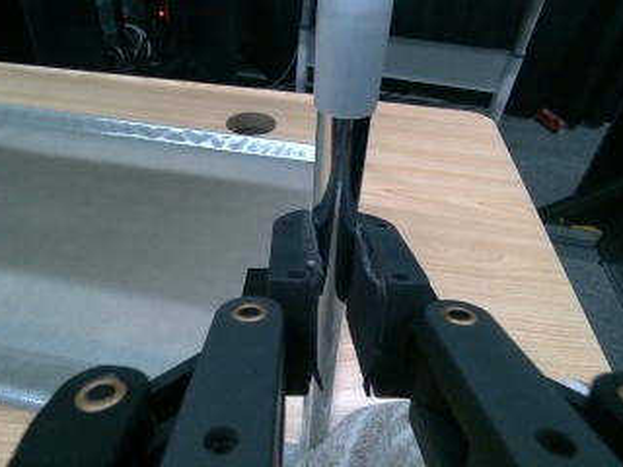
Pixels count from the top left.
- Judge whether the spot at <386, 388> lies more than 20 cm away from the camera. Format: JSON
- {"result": false}
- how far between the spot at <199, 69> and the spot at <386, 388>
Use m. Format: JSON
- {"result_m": 1.78}
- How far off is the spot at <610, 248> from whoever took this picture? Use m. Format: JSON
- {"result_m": 1.21}
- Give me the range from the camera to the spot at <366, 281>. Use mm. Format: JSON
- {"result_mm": 86}
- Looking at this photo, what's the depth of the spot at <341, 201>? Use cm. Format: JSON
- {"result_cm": 9}
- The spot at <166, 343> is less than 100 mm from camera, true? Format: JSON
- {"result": false}
